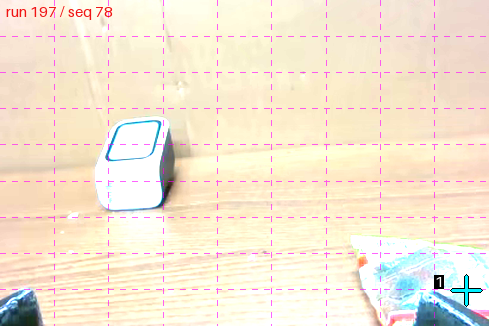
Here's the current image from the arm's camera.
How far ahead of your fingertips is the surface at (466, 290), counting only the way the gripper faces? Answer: ~13 centimetres
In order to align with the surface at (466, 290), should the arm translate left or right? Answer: right
